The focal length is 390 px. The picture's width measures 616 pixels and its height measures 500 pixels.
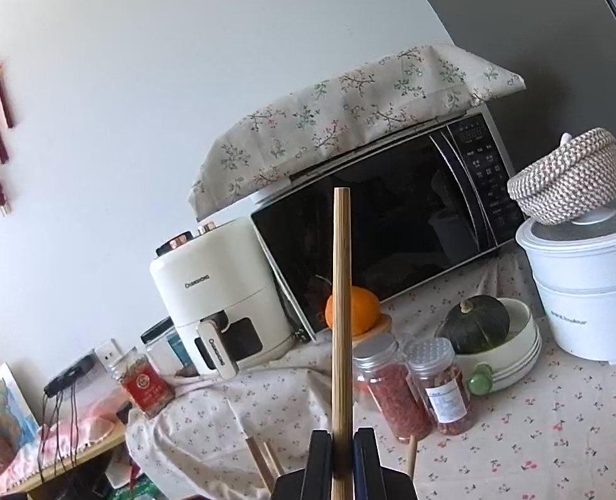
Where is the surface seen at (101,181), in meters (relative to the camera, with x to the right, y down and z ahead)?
(-0.575, -0.222, 0.970)

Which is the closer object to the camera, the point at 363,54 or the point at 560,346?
the point at 560,346

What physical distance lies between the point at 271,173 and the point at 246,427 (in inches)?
18.35

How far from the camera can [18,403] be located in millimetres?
963

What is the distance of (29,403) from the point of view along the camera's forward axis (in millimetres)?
1011

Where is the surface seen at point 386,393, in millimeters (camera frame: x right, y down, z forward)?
(95, 173, 437)

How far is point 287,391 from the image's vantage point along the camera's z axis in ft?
2.194

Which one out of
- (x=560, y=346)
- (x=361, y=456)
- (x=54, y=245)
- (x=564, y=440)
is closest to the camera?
(x=361, y=456)

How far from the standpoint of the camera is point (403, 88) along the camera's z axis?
591 millimetres

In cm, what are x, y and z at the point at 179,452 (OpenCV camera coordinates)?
(-27.9, 40.2, 69.1)

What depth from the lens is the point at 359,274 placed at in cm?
65.2

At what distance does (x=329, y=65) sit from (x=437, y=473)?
0.926m

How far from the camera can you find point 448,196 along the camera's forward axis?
2.067 ft

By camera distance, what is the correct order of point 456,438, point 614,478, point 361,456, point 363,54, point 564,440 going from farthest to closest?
point 363,54
point 456,438
point 564,440
point 614,478
point 361,456

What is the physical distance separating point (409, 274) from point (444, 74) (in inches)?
14.18

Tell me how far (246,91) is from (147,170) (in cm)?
32.8

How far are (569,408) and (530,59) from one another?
65.3 cm

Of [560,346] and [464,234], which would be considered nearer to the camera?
[560,346]

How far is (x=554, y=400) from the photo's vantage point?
0.379m

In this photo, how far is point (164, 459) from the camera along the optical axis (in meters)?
0.683

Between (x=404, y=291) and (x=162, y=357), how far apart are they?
0.561 metres

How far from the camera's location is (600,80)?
46.0 centimetres

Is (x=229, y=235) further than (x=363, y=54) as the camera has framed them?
No
